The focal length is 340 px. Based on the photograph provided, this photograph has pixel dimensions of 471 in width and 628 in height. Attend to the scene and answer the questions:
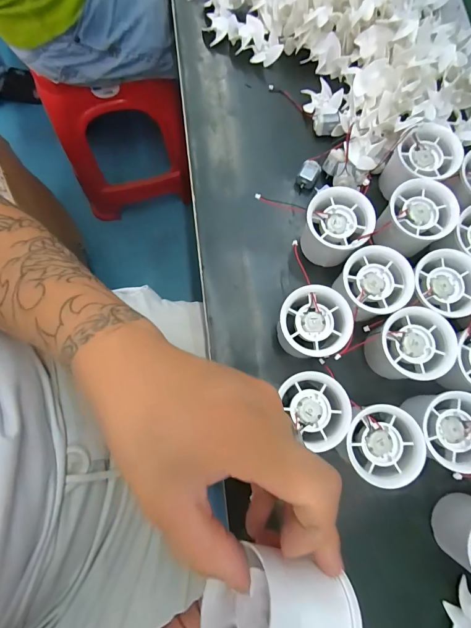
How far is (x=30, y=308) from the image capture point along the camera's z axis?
216 millimetres

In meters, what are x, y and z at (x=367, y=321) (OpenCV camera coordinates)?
(0.113, 0.006, 0.296)

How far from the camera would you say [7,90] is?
3.954ft

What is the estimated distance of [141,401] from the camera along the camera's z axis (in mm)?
170

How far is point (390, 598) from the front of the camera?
289mm

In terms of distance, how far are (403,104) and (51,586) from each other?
22.24 inches

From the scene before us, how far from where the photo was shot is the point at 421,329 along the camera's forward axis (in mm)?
277

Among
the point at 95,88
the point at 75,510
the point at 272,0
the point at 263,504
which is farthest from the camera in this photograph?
the point at 95,88

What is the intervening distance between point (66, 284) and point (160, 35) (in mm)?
653

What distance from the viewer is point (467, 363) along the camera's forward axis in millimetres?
271

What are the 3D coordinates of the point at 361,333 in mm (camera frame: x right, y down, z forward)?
(107, 17, 294)

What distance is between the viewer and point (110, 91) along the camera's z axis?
0.758 metres

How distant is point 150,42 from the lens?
2.109 ft

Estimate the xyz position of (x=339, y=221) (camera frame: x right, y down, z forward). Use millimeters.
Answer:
(91, -81, 301)

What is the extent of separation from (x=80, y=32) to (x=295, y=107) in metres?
0.486

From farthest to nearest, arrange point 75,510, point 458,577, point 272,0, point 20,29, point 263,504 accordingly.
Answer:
point 20,29
point 272,0
point 75,510
point 458,577
point 263,504

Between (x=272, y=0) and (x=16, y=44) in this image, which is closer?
(x=272, y=0)

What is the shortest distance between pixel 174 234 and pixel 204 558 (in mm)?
1073

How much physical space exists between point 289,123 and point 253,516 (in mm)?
365

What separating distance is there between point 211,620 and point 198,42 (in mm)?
514

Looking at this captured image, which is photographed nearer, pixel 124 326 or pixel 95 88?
pixel 124 326

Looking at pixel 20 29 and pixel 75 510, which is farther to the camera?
pixel 20 29

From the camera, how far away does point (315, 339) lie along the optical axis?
277 millimetres
